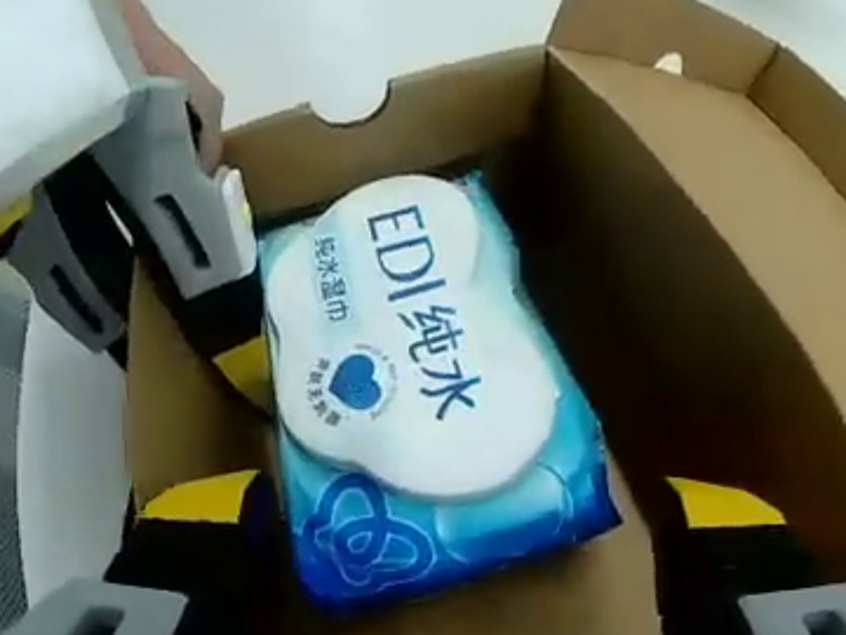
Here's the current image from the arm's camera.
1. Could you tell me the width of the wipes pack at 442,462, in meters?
Looks like 0.08 m.
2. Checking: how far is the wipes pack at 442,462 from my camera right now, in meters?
0.11 m or so.
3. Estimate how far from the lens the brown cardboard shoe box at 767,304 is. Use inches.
Its depth is about 4 in.
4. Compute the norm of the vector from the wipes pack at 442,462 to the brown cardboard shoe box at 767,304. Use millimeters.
87 mm
